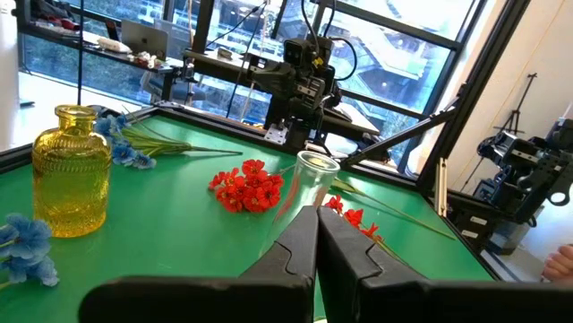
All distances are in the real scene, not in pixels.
point 147,205 to point 397,267 dist: 40.8cm
point 227,175 farther than point 147,205 by: 8.7cm
point 397,267/point 274,283 farther from lens: point 397,267
